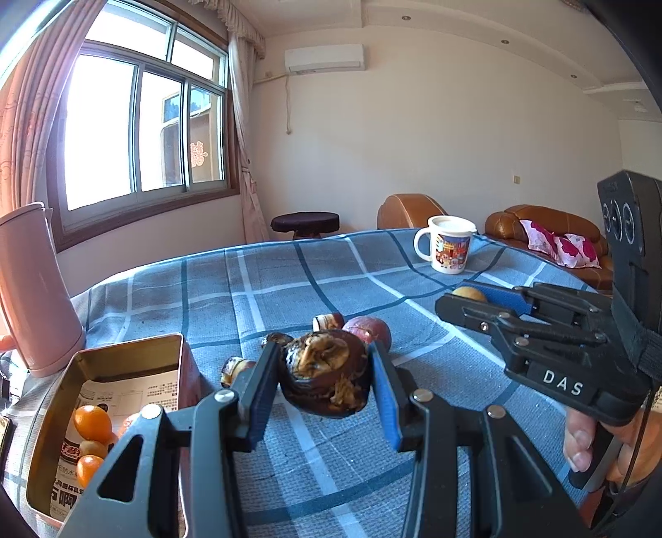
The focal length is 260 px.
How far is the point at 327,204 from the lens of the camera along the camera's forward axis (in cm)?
246.6

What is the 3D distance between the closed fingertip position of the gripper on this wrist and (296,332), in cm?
17.1

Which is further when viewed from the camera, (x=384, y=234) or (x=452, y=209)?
(x=452, y=209)

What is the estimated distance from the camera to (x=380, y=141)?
214.0cm

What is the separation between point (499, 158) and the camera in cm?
197.2

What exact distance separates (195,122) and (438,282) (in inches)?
84.33

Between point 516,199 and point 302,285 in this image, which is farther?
point 516,199

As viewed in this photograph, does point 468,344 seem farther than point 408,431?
Yes

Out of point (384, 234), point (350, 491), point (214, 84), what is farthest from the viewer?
point (214, 84)

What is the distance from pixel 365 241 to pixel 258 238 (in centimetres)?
206.6

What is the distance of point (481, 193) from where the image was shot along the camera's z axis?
2.17 meters

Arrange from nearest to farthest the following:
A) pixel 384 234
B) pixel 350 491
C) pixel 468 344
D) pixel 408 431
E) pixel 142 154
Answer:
pixel 408 431, pixel 350 491, pixel 468 344, pixel 384 234, pixel 142 154

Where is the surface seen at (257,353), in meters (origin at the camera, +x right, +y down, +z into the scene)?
(-0.072, 0.076, 0.261)

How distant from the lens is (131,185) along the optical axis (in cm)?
104.8

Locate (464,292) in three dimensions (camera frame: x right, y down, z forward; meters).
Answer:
(0.092, 0.006, 0.147)

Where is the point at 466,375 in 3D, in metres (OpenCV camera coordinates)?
(0.142, 0.092, 0.211)

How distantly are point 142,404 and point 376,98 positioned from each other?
2.72 metres

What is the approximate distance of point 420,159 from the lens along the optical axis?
215.2cm

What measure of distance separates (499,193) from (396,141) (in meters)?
1.26

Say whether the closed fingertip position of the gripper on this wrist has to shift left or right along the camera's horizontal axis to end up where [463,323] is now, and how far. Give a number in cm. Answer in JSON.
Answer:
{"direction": "right", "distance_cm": 8.1}

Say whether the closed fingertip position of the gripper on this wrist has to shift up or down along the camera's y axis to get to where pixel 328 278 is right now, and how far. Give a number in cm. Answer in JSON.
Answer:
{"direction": "up", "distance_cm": 4.2}

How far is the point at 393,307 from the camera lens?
0.34 metres

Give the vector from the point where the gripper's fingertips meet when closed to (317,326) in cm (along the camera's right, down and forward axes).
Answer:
(-0.6, 1.1, 13.2)

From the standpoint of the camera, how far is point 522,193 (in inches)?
81.05

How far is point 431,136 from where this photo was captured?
6.671 ft

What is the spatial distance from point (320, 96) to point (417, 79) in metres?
1.03

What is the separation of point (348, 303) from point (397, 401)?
29.0 centimetres
